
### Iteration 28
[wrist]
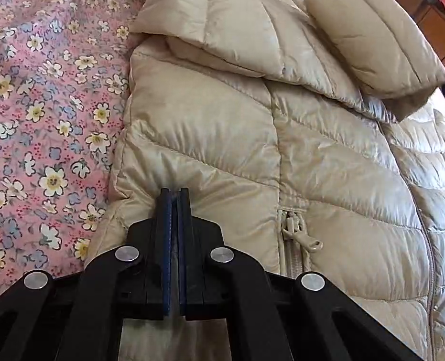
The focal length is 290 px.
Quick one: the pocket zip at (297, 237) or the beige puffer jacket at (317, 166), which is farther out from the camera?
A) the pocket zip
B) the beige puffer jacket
B

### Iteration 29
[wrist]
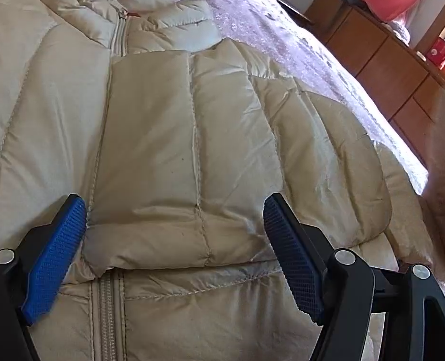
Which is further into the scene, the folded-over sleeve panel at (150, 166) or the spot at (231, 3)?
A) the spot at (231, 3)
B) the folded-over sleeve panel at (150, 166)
A
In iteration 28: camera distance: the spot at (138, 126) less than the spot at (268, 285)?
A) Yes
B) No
B
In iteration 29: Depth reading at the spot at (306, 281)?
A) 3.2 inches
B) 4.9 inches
A
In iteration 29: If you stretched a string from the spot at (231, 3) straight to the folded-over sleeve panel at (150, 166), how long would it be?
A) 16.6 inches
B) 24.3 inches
B
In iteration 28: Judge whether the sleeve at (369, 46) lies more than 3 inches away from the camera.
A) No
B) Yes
B
